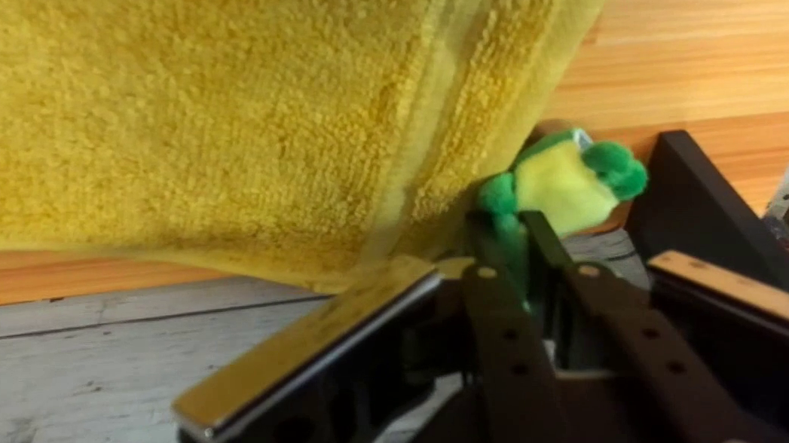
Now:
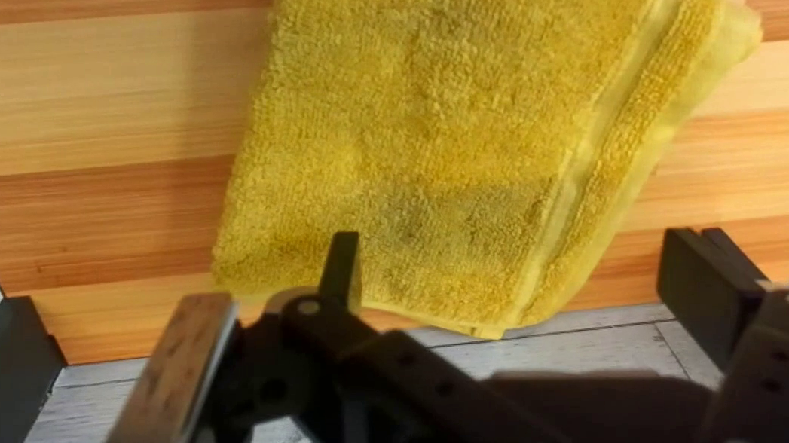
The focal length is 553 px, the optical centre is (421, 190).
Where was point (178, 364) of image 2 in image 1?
on the gripper
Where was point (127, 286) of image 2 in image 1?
out of view
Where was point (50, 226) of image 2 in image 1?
out of view
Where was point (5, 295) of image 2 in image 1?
out of view
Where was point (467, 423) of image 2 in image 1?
on the gripper
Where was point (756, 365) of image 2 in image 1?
on the gripper
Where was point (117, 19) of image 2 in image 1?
out of view
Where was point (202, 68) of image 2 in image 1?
out of view
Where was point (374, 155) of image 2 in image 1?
out of view
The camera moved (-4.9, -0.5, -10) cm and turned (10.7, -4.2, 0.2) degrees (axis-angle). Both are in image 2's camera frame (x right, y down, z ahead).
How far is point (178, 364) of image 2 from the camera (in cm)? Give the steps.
Same point in image 1: it moves with the camera, so can't triangulate
Depth ≈ 9.4 cm
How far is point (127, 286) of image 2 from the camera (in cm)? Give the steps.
Same point in image 1: out of view, so can't triangulate
Depth ≈ 25.9 cm
